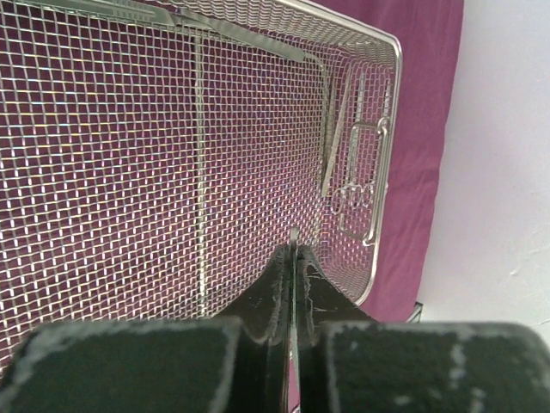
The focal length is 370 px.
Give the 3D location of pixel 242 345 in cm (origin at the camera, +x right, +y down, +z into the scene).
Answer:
(-0.3, 1.5, 4.0)

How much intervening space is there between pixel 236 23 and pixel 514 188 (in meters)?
0.620

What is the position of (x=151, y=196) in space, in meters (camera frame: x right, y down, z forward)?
(-0.078, -0.006, 0.238)

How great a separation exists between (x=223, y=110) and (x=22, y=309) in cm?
16.7

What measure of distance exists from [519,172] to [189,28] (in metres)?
0.646

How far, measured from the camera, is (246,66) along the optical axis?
27.2 centimetres

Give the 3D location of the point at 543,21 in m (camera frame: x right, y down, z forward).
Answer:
(0.444, -0.305, 0.579)

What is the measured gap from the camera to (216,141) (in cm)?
26.8

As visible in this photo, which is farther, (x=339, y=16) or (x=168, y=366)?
(x=339, y=16)

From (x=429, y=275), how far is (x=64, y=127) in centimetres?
77.3

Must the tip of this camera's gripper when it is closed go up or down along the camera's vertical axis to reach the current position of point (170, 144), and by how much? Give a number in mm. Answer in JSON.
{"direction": "up", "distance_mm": 57}

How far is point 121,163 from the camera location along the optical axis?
0.219 metres

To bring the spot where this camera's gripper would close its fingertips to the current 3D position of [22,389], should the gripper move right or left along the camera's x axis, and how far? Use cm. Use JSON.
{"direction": "left", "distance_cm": 2.9}

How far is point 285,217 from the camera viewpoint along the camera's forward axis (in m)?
0.348

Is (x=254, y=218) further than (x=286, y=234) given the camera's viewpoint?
No

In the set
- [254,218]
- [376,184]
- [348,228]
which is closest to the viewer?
[254,218]

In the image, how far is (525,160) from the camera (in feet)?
2.073

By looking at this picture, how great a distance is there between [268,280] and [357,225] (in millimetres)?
294

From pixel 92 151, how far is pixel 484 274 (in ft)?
2.450

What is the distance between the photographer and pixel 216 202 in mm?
280

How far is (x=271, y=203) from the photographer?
33.0cm

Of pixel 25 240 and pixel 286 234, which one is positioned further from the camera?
pixel 286 234

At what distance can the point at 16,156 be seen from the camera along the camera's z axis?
0.179 m

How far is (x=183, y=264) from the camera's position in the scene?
0.269 meters

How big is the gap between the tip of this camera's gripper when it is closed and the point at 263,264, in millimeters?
194

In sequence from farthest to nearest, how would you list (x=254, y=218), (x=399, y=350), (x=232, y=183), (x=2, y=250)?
(x=254, y=218) > (x=232, y=183) > (x=2, y=250) > (x=399, y=350)

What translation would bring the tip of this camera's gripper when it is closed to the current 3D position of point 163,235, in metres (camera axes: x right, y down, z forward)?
(-0.082, 0.001, 0.102)
